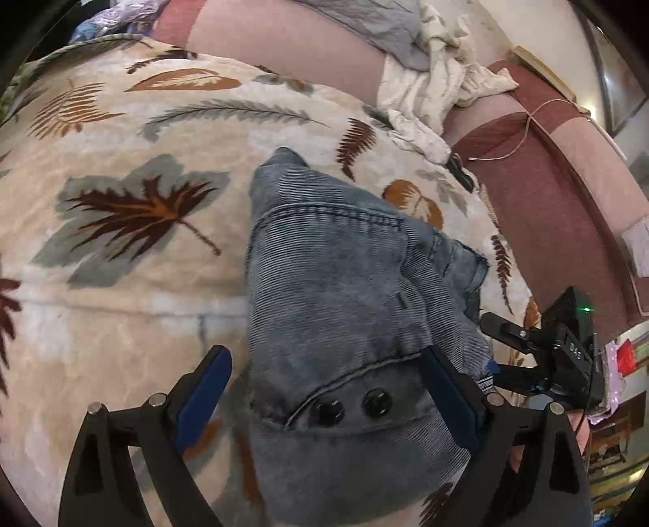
<question>Can you tell how far the folded pants at (337, 292) is from the camera? I need it in millimeters. A rough figure will do.</question>
<answer>117 mm</answer>
<question>Which is closest to the camera between the spot at pixel (405, 383) and the spot at pixel (440, 241)?</question>
<answer>the spot at pixel (405, 383)</answer>
<question>What's the range from the camera to the spot at pixel (407, 451)? I need it in millimeters. A rough figure will do.</question>
<answer>97 mm</answer>
<question>Find the distance between the spot at pixel (494, 169) and the camera. I need it in millimeters. A rough figure will do.</question>
<answer>607 mm</answer>
<question>Looking at this photo, what's the depth of the spot at pixel (259, 239)? I need it in millimeters. A rough figure will do.</question>
<answer>127 mm</answer>
<question>Which one is closer up, the spot at pixel (194, 420) or the spot at pixel (316, 324)?</question>
<answer>the spot at pixel (194, 420)</answer>
<question>Between the spot at pixel (405, 383) and the folded pants at (337, 292), what's the distance? I need it in millimeters. A rough figure will do.</question>
<answer>56 mm</answer>
